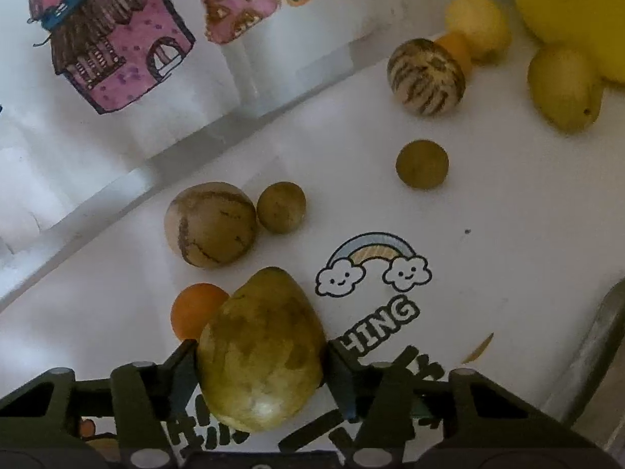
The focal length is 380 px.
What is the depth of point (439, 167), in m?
0.181
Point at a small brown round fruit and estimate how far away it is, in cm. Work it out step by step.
Pixel: (281, 204)
Endpoints: (281, 182), (281, 233)
Apparent span = 233 - 182 = 51 px
True span ≈ 2.8 cm
Depth = focal length * true span / apparent span = 380 * 2.8 / 51 = 20.9 cm
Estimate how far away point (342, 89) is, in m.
0.258
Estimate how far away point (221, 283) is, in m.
0.210
